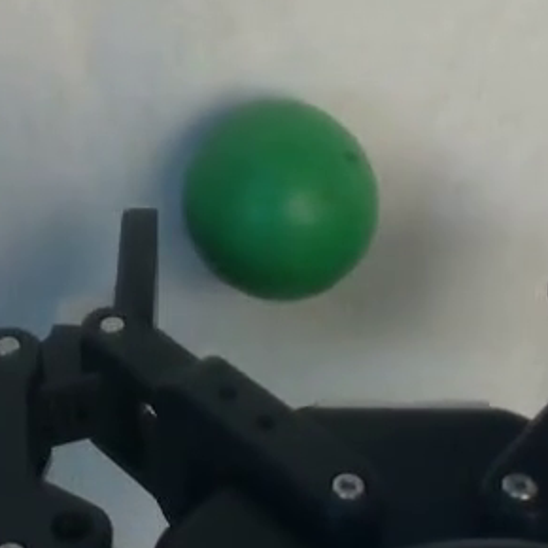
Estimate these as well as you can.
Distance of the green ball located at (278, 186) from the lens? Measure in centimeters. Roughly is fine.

approximately 24 centimeters

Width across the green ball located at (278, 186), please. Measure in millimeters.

approximately 41 millimeters

